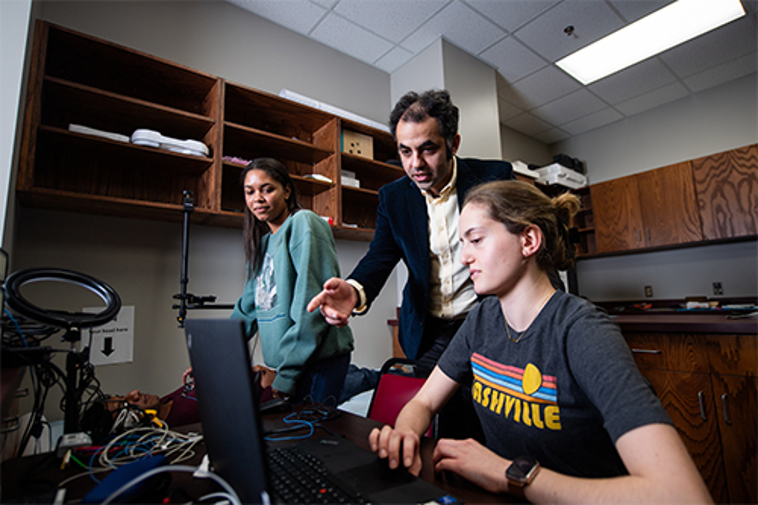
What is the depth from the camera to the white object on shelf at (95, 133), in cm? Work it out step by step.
Edge pixels: (68, 127), (129, 139)
Actual span parallel to the image plane ≈ 29.7 cm
Apparent span = √((129 - 68)² + (139 - 127)²) = 62 px
Focal length ≈ 390 px
Distance = focal length · actual span / apparent span = 390 · 29.7 / 62 = 186.8 cm
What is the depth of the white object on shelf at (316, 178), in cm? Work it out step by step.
Edge pixels: (303, 175), (332, 181)
Actual span parallel to the image plane ≈ 19.5 cm
Apparent span = √((332 - 303)² + (181 - 175)²) = 30 px
Distance = focal length · actual span / apparent span = 390 · 19.5 / 30 = 253.5 cm
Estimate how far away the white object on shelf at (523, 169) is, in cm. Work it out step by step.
Edge pixels: (510, 162), (539, 177)
Actual span parallel to the image plane ≈ 33.9 cm
Apparent span = √((539 - 510)² + (177 - 162)²) = 33 px
Distance = focal length · actual span / apparent span = 390 · 33.9 / 33 = 400.6 cm
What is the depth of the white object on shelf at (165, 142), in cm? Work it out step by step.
Edge pixels: (131, 134), (209, 149)
Actual span parallel to the image plane ≈ 40.9 cm
Apparent span = √((209 - 131)² + (149 - 134)²) = 79 px
Distance = focal length · actual span / apparent span = 390 · 40.9 / 79 = 201.9 cm
